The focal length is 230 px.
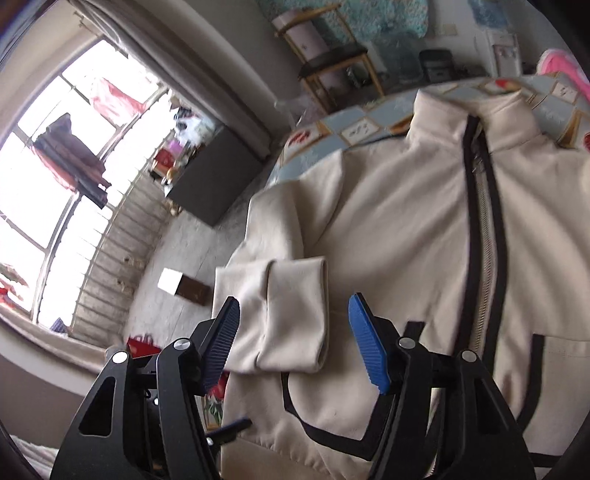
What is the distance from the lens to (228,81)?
128.7 cm

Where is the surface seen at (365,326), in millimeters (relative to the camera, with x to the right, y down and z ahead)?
(31, 34, 90)

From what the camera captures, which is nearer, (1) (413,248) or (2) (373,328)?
(2) (373,328)

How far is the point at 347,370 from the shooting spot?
7.42 inches

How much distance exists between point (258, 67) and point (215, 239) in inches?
47.27

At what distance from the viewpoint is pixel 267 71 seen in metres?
1.201

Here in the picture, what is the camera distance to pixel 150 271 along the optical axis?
2.009 meters

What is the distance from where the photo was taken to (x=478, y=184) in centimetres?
18.8

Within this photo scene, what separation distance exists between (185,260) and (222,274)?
1.417m

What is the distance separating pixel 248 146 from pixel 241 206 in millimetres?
424

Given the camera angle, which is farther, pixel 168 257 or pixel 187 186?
pixel 168 257

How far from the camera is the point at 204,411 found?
0.268 meters

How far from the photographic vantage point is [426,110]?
0.775ft

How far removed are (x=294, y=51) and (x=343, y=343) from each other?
1.759 metres

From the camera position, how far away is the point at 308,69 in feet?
3.435

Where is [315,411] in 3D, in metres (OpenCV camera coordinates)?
(0.022, 0.164, 0.182)

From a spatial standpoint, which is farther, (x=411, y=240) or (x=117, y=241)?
(x=117, y=241)
